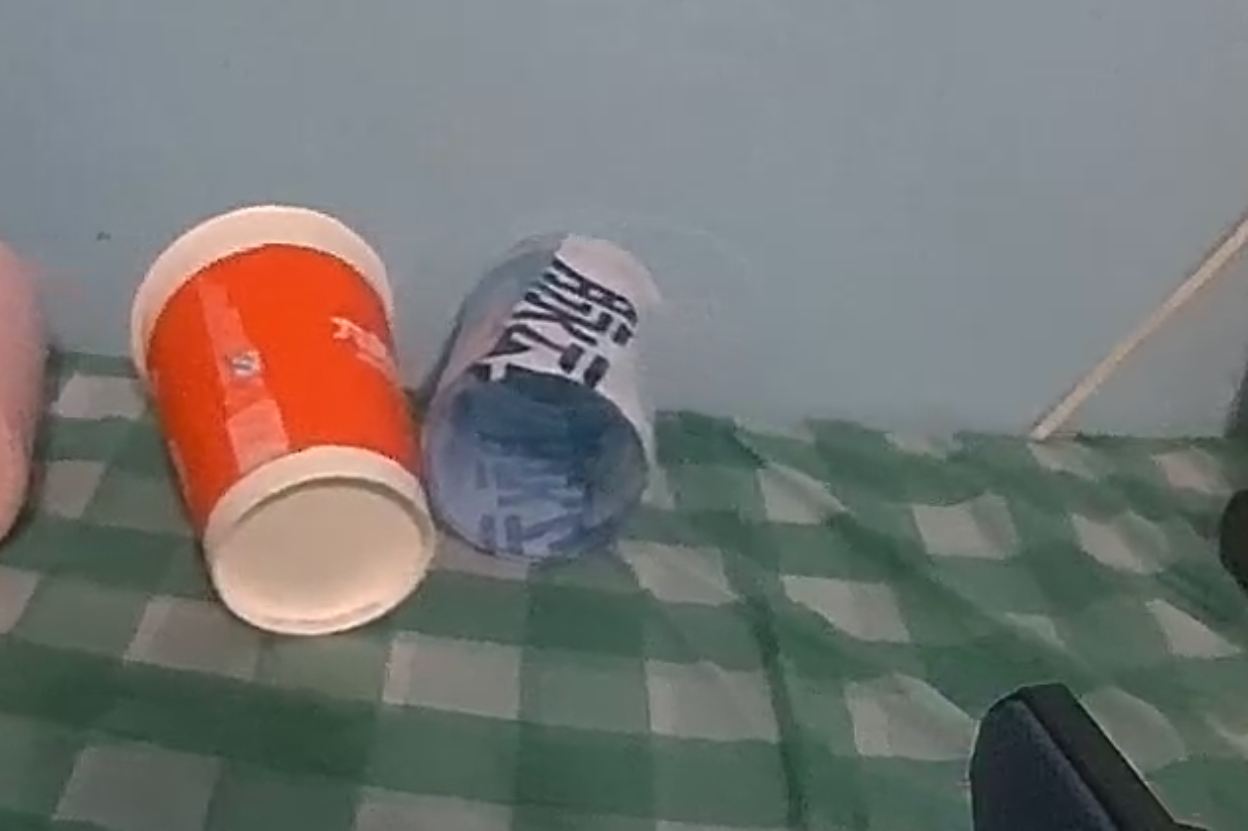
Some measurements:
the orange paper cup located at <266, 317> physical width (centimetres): 7
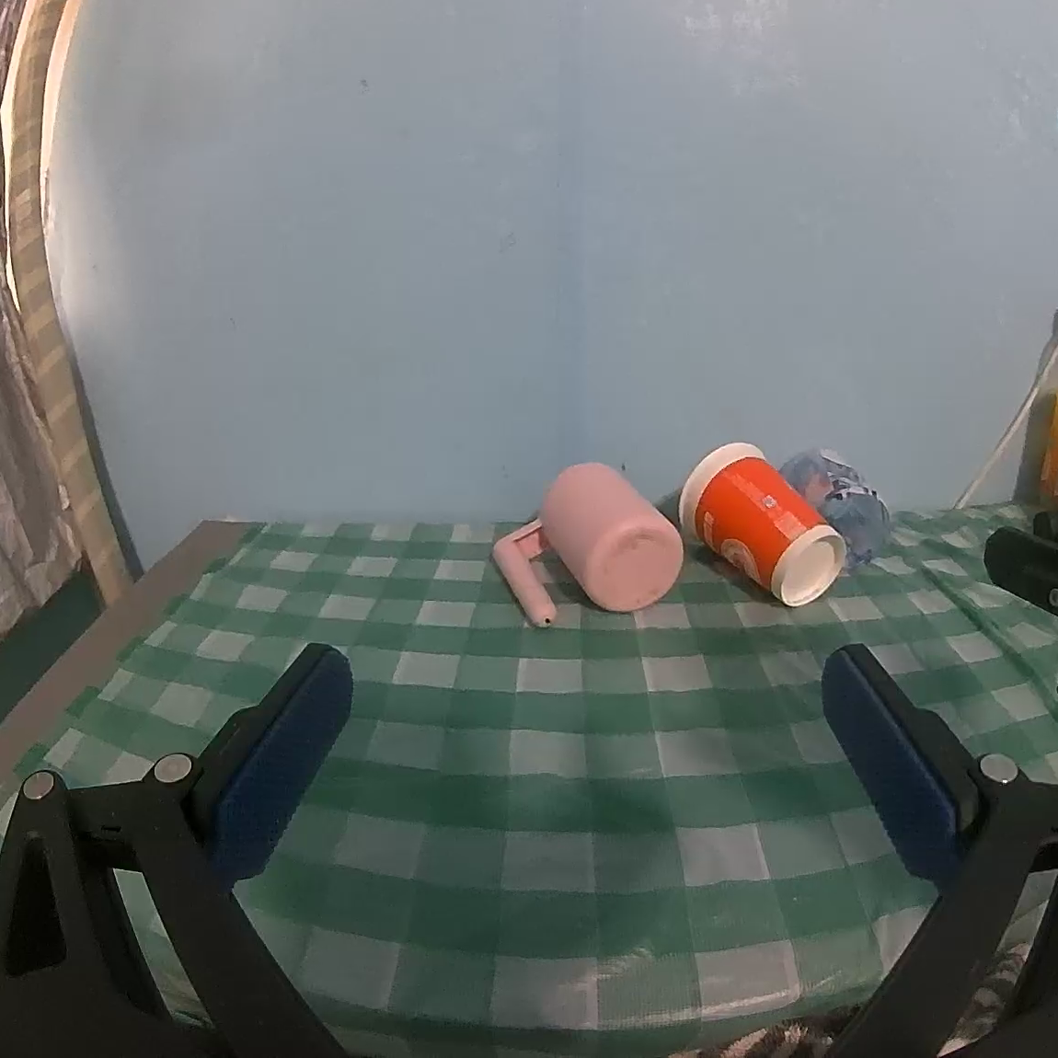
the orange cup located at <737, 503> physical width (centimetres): 7
